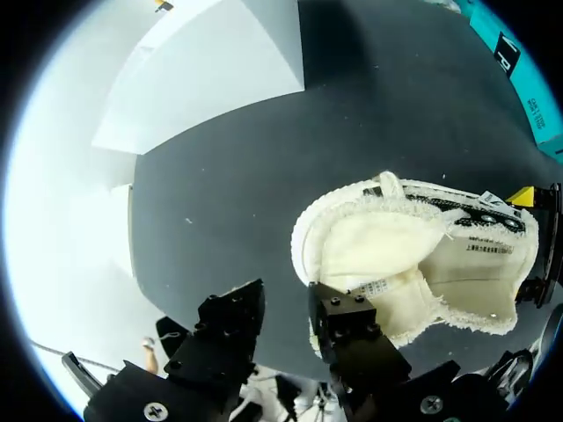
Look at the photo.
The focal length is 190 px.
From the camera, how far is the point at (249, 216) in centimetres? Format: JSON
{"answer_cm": 20}
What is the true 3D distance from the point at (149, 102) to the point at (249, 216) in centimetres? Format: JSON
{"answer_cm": 18}
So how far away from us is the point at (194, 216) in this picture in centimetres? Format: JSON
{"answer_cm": 22}
